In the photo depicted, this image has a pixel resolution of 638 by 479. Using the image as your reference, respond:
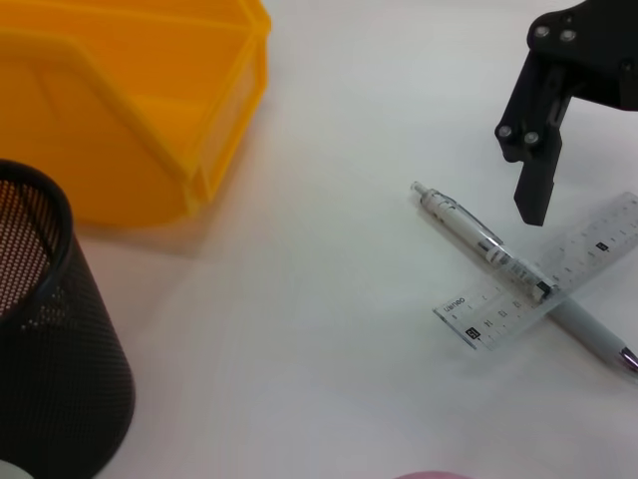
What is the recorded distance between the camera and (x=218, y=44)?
1.171 ft

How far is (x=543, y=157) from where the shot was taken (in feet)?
0.76

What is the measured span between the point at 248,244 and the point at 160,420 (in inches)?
4.02

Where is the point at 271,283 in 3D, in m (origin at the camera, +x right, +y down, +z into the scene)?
(-0.020, 0.021, 0.302)

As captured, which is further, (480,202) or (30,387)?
(480,202)

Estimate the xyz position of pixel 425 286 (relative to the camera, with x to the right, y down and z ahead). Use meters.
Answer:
(0.056, 0.022, 0.301)

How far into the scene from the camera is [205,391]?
0.26m

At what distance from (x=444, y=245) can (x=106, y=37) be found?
0.24 m

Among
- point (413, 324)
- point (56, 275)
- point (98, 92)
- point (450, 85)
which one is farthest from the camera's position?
point (450, 85)

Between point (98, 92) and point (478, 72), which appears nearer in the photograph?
point (98, 92)

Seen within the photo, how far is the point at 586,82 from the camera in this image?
225mm

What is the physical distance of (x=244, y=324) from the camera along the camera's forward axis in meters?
0.28

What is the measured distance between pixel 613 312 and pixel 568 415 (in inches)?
2.51

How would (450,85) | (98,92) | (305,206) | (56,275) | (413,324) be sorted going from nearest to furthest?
(56,275)
(98,92)
(413,324)
(305,206)
(450,85)

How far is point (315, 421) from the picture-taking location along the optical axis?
0.25m

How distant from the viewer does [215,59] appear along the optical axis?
363 millimetres

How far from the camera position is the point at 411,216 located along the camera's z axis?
1.097 feet

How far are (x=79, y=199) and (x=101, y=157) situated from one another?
0.04 metres

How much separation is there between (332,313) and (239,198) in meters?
0.09

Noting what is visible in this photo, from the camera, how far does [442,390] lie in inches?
10.37

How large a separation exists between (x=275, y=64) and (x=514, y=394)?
0.28 meters

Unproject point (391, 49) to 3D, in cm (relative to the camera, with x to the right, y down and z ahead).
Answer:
(5.8, -14.2, 44.9)
